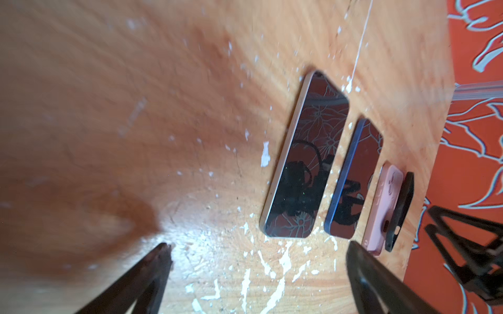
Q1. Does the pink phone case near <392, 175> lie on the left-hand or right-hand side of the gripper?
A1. The answer is right.

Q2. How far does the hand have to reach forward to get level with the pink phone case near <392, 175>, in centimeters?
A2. It's 19.1 cm.

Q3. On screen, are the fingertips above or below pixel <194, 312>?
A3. In the photo, the fingertips are above pixel <194, 312>.

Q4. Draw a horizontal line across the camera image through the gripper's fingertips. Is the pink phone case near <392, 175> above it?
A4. Yes.

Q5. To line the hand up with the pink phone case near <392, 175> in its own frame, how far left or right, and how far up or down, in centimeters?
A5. It's 23.7 cm to the right and 8.4 cm down in the gripper's frame.

